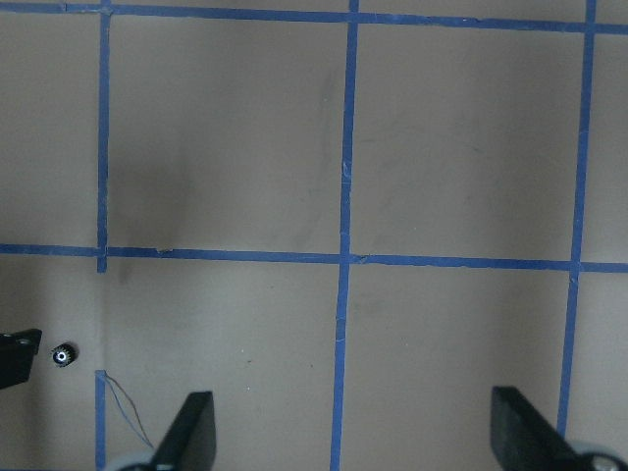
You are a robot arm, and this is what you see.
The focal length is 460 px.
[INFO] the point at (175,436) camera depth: 0.12 meters
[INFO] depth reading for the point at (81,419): 0.47 meters
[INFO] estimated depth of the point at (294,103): 0.45 meters
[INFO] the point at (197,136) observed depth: 0.46 meters
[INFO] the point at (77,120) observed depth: 0.45 meters
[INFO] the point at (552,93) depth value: 0.46 meters
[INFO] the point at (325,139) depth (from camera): 0.46 meters
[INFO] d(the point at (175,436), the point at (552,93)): 0.48 meters
